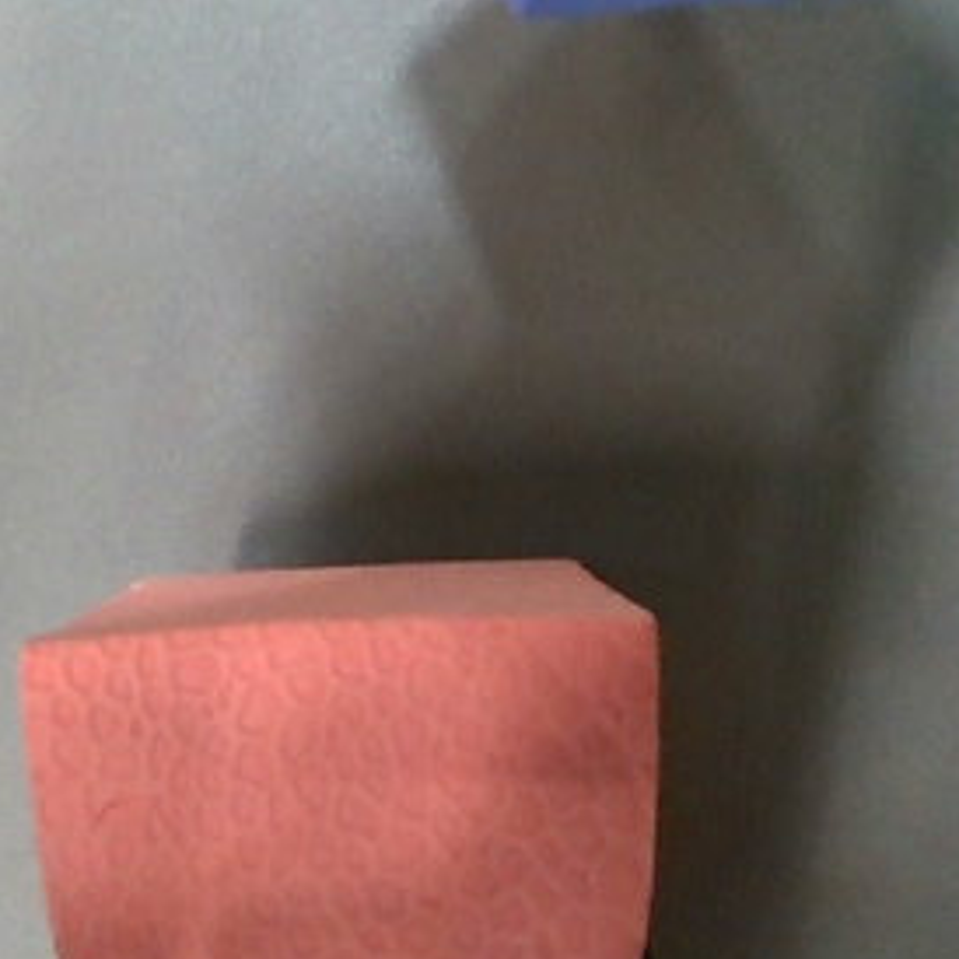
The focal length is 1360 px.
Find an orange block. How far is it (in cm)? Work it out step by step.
Pixel: (348, 799)
Edge pixels: (52, 919), (650, 889)
Apparent size = √((650 - 52)² + (919 - 889)²) = 599 px
Actual size ≈ 5.5 cm
Distance from the camera = focal length · actual size / apparent size = 1360 · 5.5 / 599 = 12.5 cm
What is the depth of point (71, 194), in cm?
22.4
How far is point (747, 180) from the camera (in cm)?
21.1
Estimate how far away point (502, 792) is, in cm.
12.4
